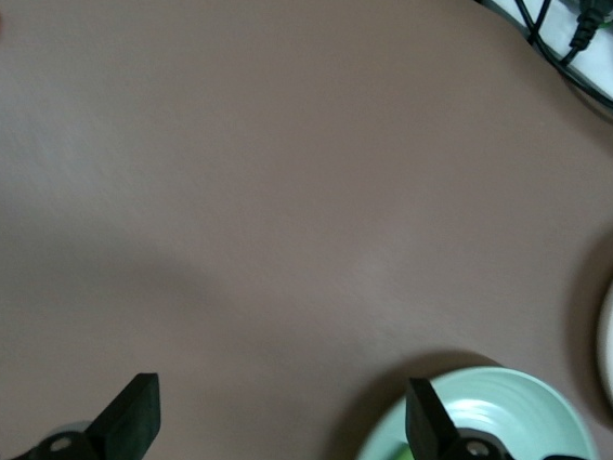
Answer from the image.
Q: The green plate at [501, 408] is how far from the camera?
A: 0.309 m.
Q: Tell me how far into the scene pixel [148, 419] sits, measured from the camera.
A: 0.140 m.
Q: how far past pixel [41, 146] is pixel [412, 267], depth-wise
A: 0.052 m.
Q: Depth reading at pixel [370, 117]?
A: 0.302 m.
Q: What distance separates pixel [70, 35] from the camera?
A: 0.259 m.
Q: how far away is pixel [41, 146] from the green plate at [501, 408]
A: 0.362 m.
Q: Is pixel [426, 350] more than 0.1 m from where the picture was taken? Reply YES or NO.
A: YES.
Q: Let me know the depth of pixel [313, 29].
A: 0.295 m.
